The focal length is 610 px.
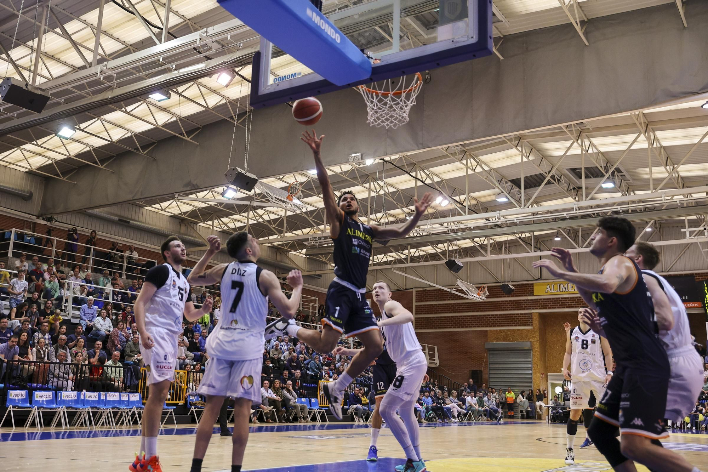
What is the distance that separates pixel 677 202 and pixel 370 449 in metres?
16.9

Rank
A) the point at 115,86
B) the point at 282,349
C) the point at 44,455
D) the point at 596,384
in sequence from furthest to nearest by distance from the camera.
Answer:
the point at 282,349, the point at 115,86, the point at 596,384, the point at 44,455

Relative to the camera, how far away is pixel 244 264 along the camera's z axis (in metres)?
5.28

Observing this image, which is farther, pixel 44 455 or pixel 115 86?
pixel 115 86

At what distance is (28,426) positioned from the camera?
1219 cm

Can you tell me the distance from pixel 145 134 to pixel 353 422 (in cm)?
1282

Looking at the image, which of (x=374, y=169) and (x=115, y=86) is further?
(x=374, y=169)

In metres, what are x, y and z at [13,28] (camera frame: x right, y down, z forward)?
(-9.23, -5.62, 16.58)

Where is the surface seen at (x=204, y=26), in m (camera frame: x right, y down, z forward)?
(-4.22, -5.92, 17.30)

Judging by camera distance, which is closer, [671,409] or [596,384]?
[671,409]

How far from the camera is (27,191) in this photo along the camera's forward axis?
2506 centimetres

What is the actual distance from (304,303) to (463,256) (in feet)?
32.8

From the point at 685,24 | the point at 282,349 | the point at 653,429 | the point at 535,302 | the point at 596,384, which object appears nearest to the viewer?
the point at 653,429

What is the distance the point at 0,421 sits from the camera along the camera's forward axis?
12.1 metres

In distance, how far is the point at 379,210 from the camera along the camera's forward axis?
28.3m

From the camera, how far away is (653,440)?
383 cm

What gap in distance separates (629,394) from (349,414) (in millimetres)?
17898

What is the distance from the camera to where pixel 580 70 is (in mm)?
15219

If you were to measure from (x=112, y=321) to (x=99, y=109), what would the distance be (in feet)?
23.2

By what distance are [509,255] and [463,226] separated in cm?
270

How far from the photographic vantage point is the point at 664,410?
3904 mm

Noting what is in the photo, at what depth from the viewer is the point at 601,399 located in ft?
14.4

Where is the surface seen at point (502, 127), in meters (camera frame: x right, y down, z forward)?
(3.91, -2.85, 16.09)
